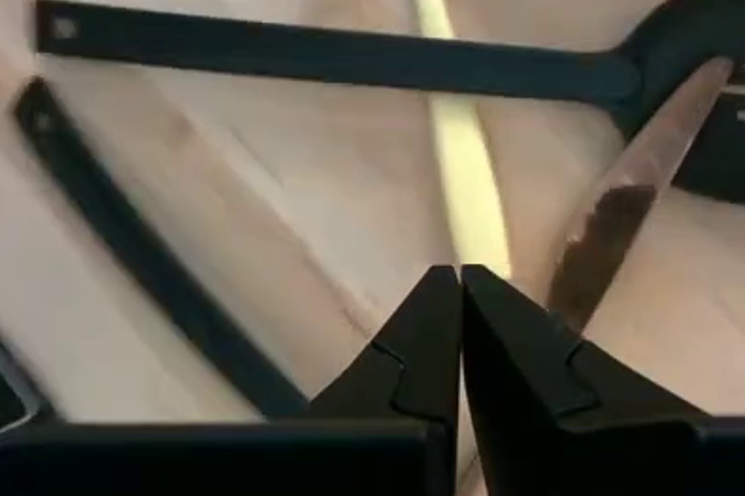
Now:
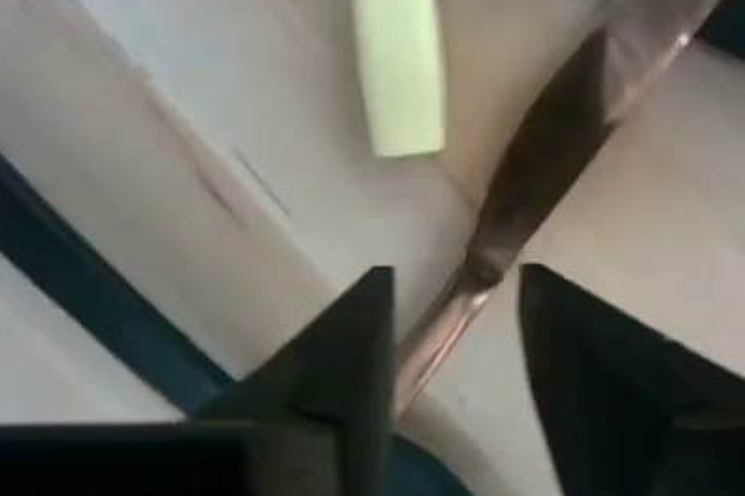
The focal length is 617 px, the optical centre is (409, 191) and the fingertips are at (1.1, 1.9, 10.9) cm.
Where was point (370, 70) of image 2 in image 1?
[457, 224]
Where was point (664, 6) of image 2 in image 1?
[649, 166]
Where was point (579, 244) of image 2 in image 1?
[623, 334]
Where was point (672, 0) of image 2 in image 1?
[654, 163]
